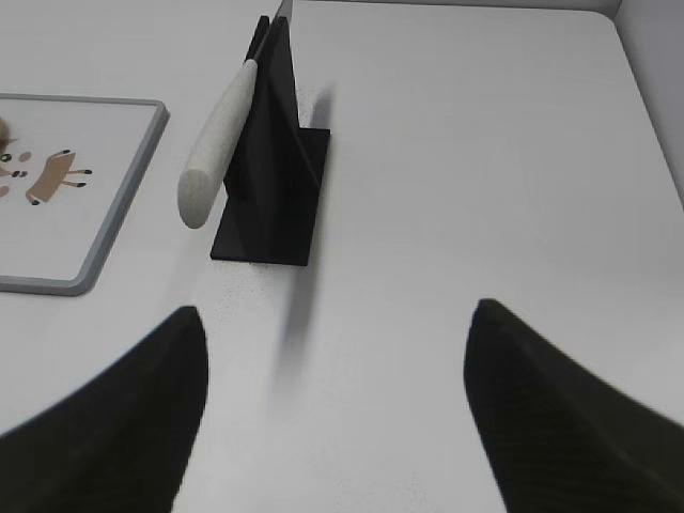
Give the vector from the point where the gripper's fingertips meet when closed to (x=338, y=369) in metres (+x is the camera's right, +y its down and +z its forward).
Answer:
(-0.003, 0.066, 0.241)

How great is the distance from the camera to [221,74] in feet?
1.824

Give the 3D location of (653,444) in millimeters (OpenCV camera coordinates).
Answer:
(39, 26, 67)

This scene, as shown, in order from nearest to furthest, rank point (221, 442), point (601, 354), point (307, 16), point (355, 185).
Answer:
point (221, 442) < point (601, 354) < point (355, 185) < point (307, 16)

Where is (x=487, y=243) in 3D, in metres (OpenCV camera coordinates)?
(0.115, 0.005, 0.422)

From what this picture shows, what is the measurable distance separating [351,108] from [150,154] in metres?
0.197

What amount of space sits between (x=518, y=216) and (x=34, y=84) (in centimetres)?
50.1

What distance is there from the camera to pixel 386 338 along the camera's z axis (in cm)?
37.5

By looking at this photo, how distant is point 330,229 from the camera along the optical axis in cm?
43.4

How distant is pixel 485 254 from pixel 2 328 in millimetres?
366

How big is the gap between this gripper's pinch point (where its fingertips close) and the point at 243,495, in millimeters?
241

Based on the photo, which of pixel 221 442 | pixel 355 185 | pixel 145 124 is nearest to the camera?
pixel 221 442

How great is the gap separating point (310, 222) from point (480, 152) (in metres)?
0.173

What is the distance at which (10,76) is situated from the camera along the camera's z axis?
0.559 metres

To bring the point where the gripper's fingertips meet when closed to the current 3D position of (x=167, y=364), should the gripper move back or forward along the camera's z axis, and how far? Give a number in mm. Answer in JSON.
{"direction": "back", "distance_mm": 27}

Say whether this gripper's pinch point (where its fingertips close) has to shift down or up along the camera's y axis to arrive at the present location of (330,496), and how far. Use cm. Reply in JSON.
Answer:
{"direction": "down", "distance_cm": 12.9}

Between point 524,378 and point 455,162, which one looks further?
point 455,162

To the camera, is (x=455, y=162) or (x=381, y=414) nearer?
(x=381, y=414)

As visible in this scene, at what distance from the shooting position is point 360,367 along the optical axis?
362 millimetres

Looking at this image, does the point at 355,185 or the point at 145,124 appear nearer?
the point at 355,185

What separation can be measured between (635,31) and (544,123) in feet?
0.607

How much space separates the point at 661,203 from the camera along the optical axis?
1.448 ft

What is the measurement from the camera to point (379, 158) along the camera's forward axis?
1.579 ft

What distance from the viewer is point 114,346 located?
0.375 m

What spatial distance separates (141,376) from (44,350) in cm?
34.3

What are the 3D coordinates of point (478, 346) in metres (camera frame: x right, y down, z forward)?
(0.029, 0.023, 0.112)

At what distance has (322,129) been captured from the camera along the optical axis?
502 millimetres
